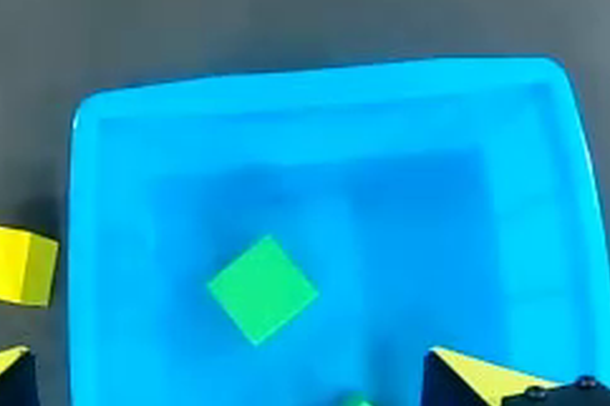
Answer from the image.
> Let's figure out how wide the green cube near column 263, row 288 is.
around 2.9 centimetres
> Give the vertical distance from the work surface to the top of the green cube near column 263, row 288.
around 3.9 centimetres
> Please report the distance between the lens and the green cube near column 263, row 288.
around 18.3 centimetres
